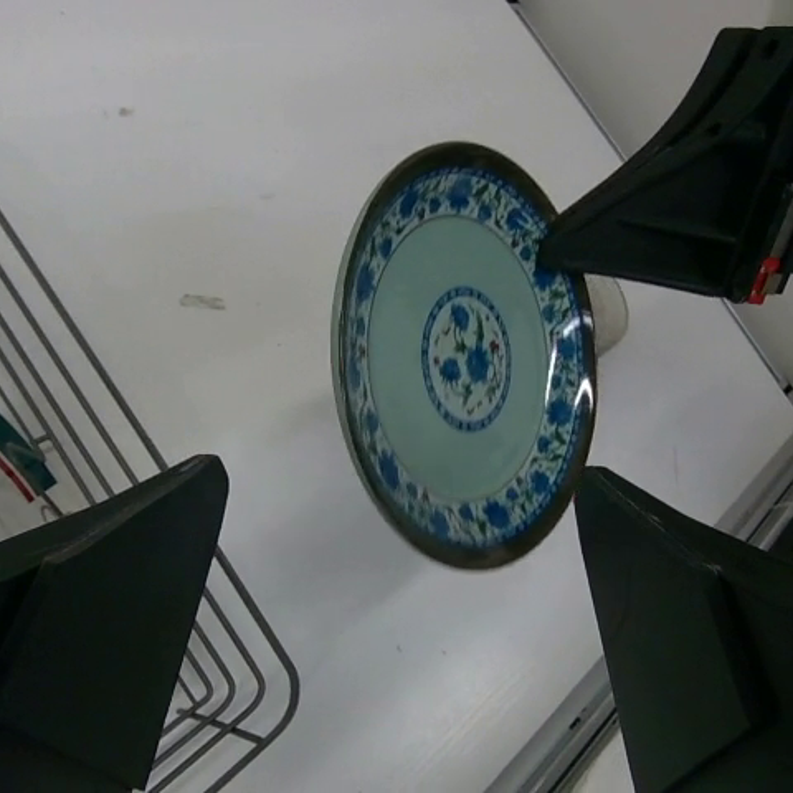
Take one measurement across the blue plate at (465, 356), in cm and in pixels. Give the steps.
Real size ≈ 14.7 cm
Edge pixels: (450, 144), (476, 567)
Apparent size = √((476 - 450)² + (567 - 144)²) = 424 px
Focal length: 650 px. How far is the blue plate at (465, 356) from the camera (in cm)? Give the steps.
Depth = focal length × real size / apparent size = 650 × 14.7 / 424 = 22.5 cm
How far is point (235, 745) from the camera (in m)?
0.369
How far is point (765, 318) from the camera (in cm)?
80.7
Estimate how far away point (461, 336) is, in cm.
24.2
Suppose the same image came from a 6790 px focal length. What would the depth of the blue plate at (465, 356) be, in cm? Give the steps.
Depth = focal length × real size / apparent size = 6790 × 14.7 / 424 = 235.4 cm
